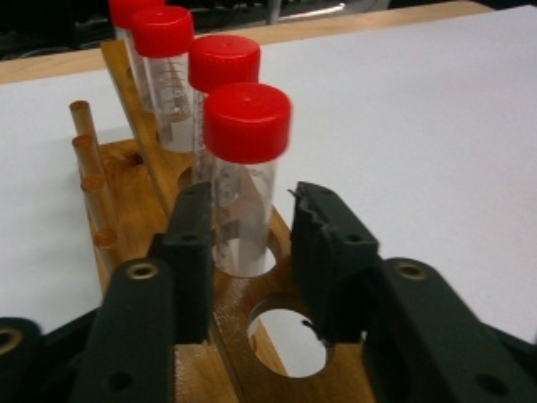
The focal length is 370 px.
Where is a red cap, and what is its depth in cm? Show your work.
Position in the image: (247, 106)
Edges: (203, 119), (289, 126)
Apparent size = √((289 - 203)² + (126 - 119)²) = 86 px
Real size ≈ 1.8 cm
Depth = focal length · real size / apparent size = 370 · 1.8 / 86 = 7.7 cm
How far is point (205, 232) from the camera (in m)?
0.076
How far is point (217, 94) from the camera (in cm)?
7.5
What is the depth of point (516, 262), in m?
0.218
